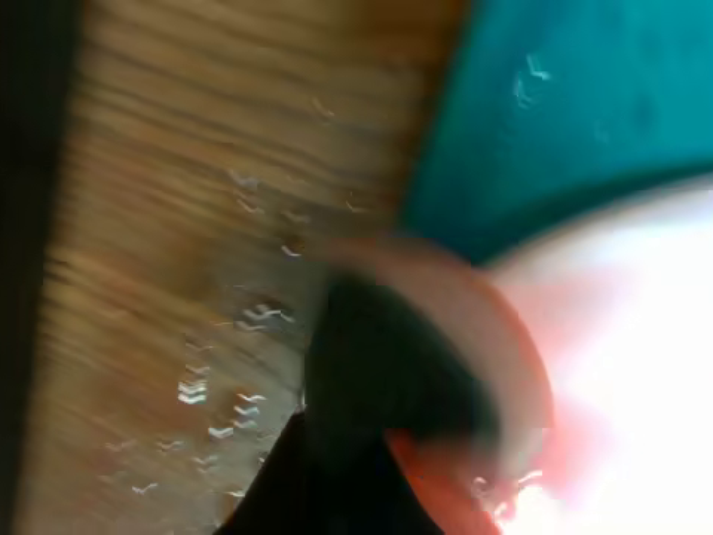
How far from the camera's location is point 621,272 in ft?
0.352

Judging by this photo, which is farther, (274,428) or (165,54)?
(274,428)

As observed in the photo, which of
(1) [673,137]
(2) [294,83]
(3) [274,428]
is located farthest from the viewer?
(3) [274,428]

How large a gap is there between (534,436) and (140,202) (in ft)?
0.407

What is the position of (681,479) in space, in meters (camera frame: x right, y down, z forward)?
(0.076, 0.050, 0.116)

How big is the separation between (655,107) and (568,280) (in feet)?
0.126

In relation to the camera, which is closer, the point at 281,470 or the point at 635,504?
the point at 281,470

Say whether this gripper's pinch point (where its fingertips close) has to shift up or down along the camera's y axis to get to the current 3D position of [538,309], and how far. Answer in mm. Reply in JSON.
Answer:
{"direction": "up", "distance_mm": 24}

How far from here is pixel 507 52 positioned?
102 mm

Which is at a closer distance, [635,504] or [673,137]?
[673,137]

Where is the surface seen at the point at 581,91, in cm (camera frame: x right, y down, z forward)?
(4.6, -3.6, 10.0)

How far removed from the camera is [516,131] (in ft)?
0.347

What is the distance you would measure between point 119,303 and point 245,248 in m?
0.049

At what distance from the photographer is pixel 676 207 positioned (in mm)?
101

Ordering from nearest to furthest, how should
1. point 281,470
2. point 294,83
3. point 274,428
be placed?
point 281,470 < point 294,83 < point 274,428

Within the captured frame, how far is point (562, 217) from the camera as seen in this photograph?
10.8 cm

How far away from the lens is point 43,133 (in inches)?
5.36

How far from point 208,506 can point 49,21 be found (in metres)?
0.157

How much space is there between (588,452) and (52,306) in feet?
0.540

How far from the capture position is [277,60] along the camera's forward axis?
0.119m

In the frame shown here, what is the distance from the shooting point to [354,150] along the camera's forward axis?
12.0 cm

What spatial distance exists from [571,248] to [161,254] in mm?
110

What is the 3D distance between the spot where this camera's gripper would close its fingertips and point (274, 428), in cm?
5.8

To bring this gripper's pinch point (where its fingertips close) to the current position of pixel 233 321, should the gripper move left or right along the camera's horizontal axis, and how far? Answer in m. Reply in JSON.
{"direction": "left", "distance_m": 0.030}

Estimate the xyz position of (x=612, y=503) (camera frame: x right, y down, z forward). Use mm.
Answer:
(63, 58, 122)

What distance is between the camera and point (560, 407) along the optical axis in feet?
0.390

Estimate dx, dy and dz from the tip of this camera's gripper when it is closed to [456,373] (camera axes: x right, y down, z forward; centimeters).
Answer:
(3.1, -0.8, 2.4)
